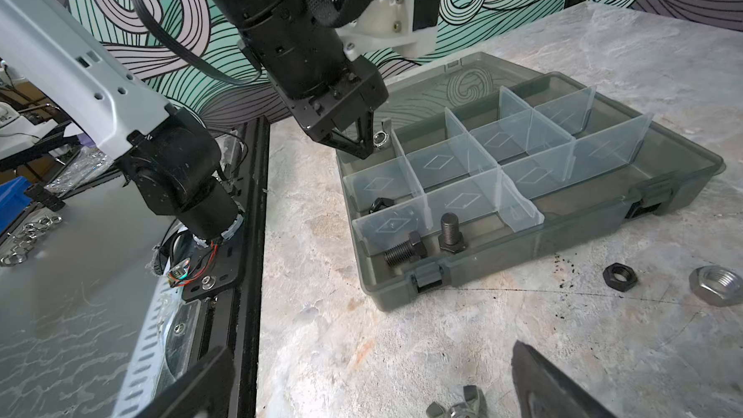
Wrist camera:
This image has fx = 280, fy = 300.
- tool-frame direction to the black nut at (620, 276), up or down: down
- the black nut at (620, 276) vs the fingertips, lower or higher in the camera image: higher
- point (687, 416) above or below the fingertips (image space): below
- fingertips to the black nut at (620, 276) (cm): 24.2
